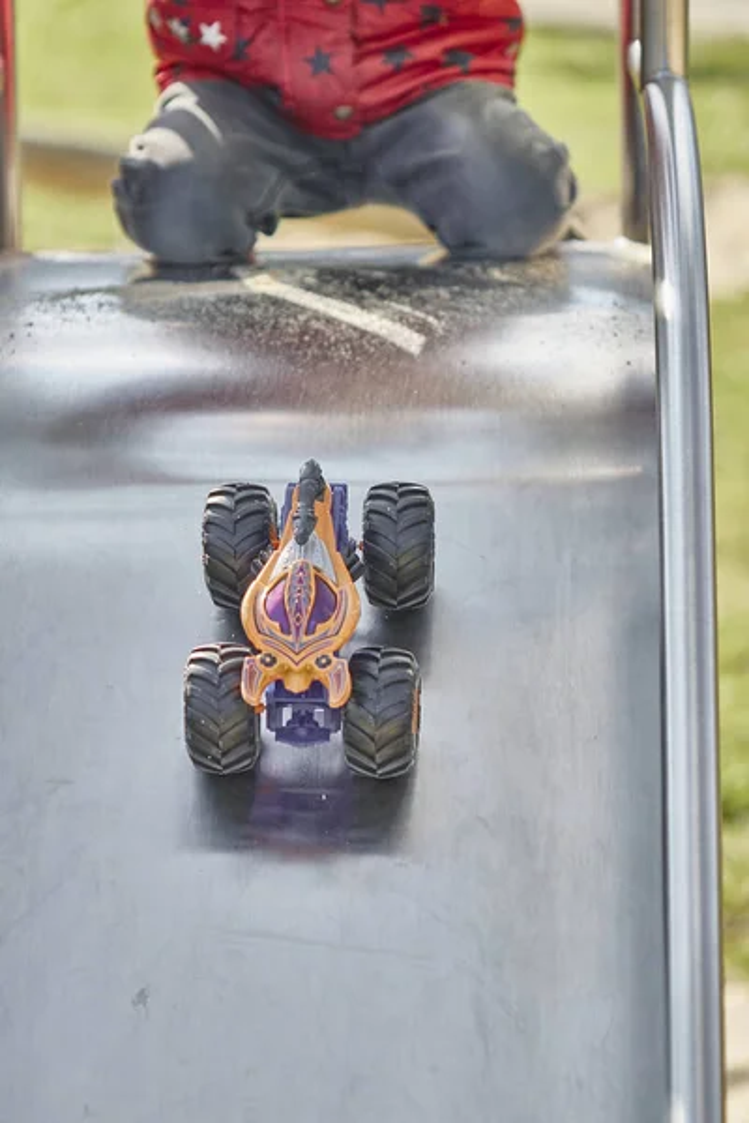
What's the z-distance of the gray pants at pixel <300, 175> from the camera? 2.211 meters or so.
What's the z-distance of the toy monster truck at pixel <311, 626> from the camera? 1.649 meters or so.
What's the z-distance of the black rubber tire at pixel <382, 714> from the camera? 1.658 meters or so.
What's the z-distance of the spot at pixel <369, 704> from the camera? 1.658 meters or so.
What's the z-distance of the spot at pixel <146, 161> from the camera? 2.111 meters or so.
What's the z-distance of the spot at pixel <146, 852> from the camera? 1.660 meters or so.
